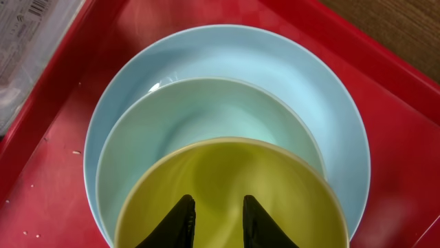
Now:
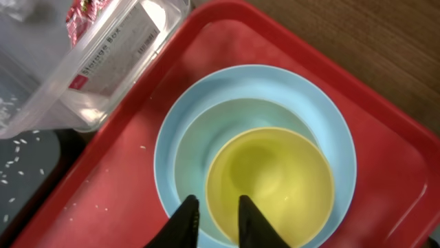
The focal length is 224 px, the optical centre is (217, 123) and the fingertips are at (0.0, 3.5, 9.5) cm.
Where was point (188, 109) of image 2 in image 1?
[129, 97]
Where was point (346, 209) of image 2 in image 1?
[356, 225]
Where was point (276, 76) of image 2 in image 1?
[253, 42]
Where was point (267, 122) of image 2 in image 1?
[238, 111]
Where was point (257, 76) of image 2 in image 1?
[225, 42]
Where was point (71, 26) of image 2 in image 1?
out of view
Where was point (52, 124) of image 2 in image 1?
out of view
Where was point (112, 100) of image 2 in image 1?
[13, 91]
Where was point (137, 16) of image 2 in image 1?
out of view
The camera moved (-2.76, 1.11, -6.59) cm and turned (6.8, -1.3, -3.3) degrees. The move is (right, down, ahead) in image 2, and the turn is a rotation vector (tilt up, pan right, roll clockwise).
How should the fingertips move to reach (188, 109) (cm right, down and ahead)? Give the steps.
Same point in image 1: (129, 97)
Lens distortion: small
With the camera's turn undone = (129, 97) rotated by (-6.8, 1.3, 3.3) degrees = (136, 119)
Parallax in x = 136 - 188 = -52 px
Pixels from centre = 136 - 217 = -81 px
Depth = (focal length · move right - pixels from centre · move ahead) / parallax = (224 · (-2.76) - (-81) · (-6.59)) / (-52) = (-618.24 - 533.79) / (-52) = -1152.03 / (-52) = 22.2 cm
Right of the camera = (x - centre x) · depth / focal length = (188 - 217) · 22.2 / 224 = -2.9 cm
Down from the camera = (y - centre y) · depth / focal length = (109 - 123) · 22.2 / 224 = -1.4 cm
Offset = (right, down, depth) - fingertips = (-2.9, -1.4, 22.2) - (0.0, 3.5, 9.5) = (-2.9, -4.9, 12.7) cm
Would closing now pinch that exact spot? no
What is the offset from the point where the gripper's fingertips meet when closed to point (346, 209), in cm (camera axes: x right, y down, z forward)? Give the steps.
Same point in image 1: (356, 225)
Lens distortion: small
With the camera's turn undone = (356, 225) rotated by (-6.8, 1.3, 3.3) degrees = (365, 270)
Parallax in y = 270 - 209 = 61 px
Pixels from centre = 270 - 123 = 147 px
Depth = (focal length · move down - pixels from centre · move ahead) / parallax = (224 · 1.11 - 147 · (-6.59)) / 61 = (248.64 - (-968.73)) / 61 = 1217.37 / 61 = 20.0 cm
Right of the camera = (x - centre x) · depth / focal length = (346 - 217) · 20.0 / 224 = 11.5 cm
Down from the camera = (y - centre y) · depth / focal length = (209 - 123) · 20.0 / 224 = 7.7 cm
Offset = (right, down, depth) - fingertips = (11.5, 7.7, 20.0) - (0.0, 3.5, 9.5) = (11.5, 4.2, 10.5) cm
Would closing now pinch that exact spot? no
